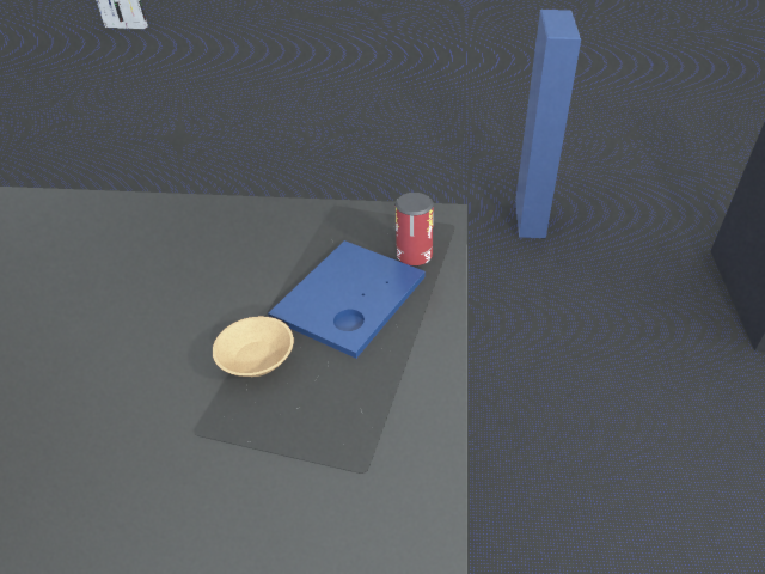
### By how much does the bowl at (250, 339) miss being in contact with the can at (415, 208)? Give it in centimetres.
25.6

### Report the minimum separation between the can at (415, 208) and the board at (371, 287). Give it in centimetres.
0.9

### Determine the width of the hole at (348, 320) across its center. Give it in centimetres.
5.0

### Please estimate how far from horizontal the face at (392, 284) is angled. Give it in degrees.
0

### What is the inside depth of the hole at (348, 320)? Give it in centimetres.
1.3

